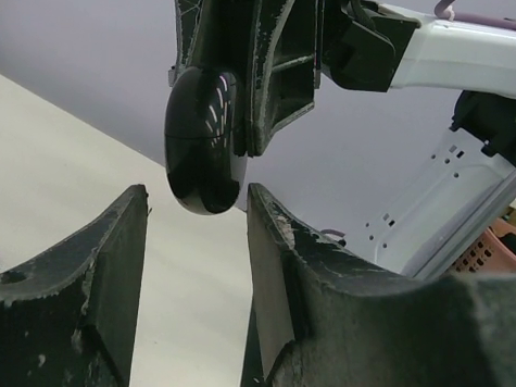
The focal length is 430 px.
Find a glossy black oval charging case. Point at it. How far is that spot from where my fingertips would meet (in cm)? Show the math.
Where the fingertips would meet: pixel (195, 192), depth ≈ 14.9 cm
Glossy black oval charging case: pixel (203, 124), depth ≈ 12.4 cm
Ahead = object depth - fingertip depth = 12.4 - 14.9 = -2.5 cm
Right of the fingertips ≈ 0.3 cm
Down from the fingertips ≈ -2.3 cm
Straight-line distance = √(ahead² + right² + down²) = √((-2.5)² + 0.3² + (-2.3)²) = 3.4 cm
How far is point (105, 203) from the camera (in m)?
0.624
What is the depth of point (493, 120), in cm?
42.7
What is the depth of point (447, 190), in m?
0.454
